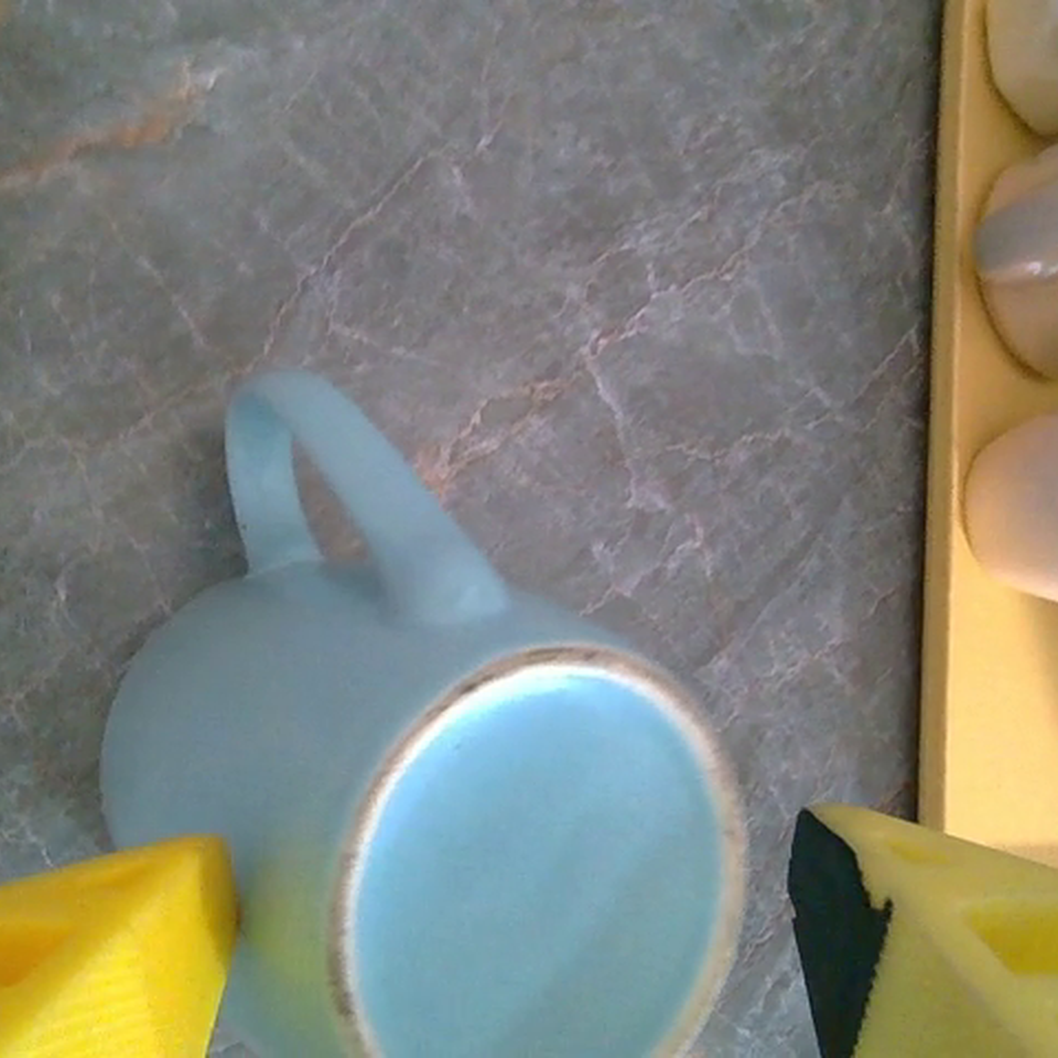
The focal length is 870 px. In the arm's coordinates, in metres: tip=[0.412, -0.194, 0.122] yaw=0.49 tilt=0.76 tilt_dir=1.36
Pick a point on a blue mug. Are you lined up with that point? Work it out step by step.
Blue mug: pixel (472, 805)
Spot straight below the gripper: (494, 845)
Offset right in the image ~ -0.003 m
Offset up in the image ~ 0.005 m
Image right, in the arm's axes = (cos(yaw), sin(yaw)) = (cos(0.49), sin(0.49)) = (0.882, 0.471)
Image up, in the arm's axes = (-sin(yaw), cos(yaw)) = (-0.471, 0.882)
Move = offset right * image right + offset up * image up = -0.003 * (0.882, 0.471) + 0.005 * (-0.471, 0.882) = (-0.005, 0.003) m
New position = tip + move = (0.412, -0.194) + (-0.005, 0.003) = (0.407, -0.191) m
Length of the move = sqrt((-0.005)**2 + 0.003**2) = 0.006 m
Lined up (within 0.02 m)? 0.006 < 0.02, so yes
